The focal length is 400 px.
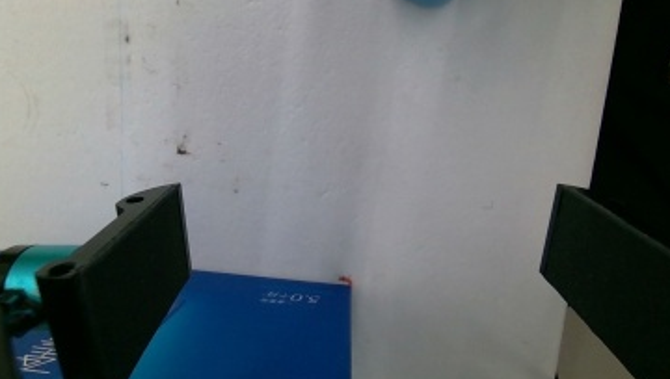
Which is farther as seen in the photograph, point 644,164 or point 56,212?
point 644,164

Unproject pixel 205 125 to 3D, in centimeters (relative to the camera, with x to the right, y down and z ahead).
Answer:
(-8.1, -4.0, 25.1)

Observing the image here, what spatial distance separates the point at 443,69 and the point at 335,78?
0.07m

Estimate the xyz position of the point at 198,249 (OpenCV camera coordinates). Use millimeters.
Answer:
(-90, 40, 262)

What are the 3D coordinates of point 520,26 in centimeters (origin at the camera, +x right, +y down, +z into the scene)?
(10.8, -9.5, 23.6)

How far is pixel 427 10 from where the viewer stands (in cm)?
23.7

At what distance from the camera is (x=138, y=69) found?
24.7cm

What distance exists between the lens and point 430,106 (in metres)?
0.24

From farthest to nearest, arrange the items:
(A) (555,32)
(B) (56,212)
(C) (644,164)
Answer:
(C) (644,164)
(B) (56,212)
(A) (555,32)

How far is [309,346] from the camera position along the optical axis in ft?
0.62

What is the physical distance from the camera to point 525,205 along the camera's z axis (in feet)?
0.82

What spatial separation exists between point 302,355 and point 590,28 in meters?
0.24

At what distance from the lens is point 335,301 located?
0.23m

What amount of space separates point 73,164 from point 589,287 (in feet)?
0.93

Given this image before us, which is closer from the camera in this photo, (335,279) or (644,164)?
(335,279)

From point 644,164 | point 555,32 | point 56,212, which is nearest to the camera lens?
point 555,32

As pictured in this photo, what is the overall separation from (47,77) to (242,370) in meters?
0.22

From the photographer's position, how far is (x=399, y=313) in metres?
0.26

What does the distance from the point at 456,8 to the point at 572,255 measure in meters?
0.19

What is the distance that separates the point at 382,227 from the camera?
0.26 metres

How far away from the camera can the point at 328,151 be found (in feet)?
0.82

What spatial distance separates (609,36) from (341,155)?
17.0cm
